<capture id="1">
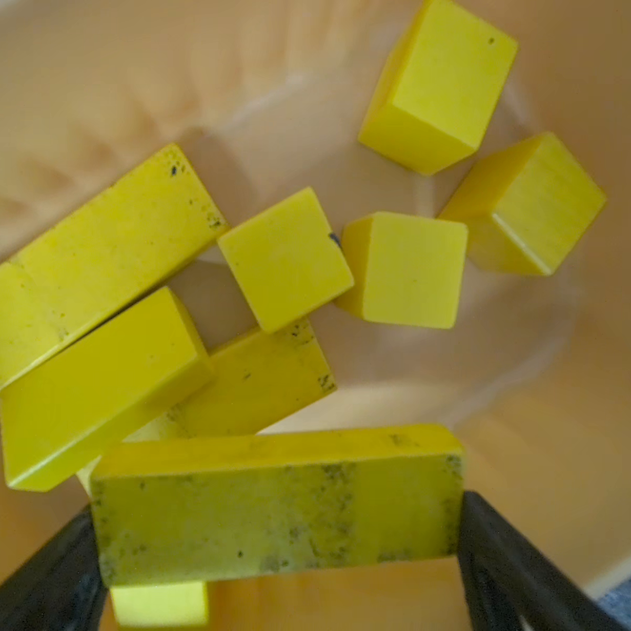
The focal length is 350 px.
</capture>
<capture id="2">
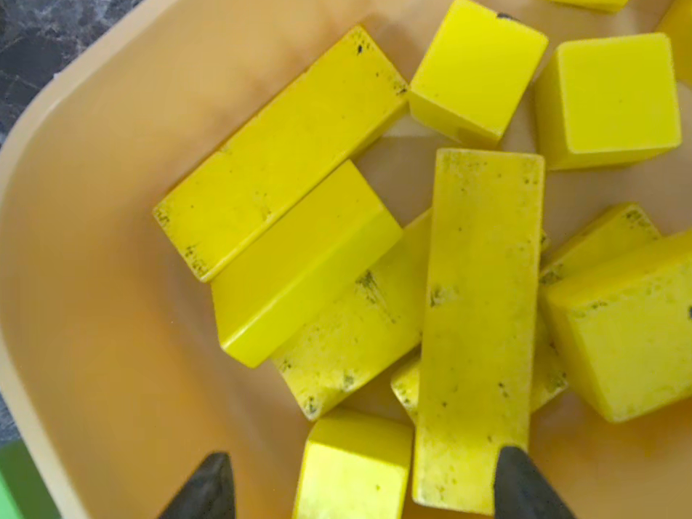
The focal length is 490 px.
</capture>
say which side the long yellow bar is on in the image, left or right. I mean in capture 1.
left
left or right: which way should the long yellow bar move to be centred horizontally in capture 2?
left
